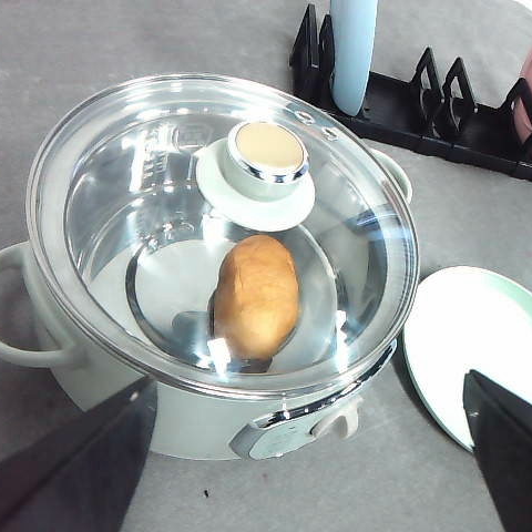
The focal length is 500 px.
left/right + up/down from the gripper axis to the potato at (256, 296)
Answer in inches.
left by 1.5 / down by 2.5
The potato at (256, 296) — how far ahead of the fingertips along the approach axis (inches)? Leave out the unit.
7.8
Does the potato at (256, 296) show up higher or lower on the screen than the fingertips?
higher
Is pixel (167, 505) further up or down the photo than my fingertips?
down
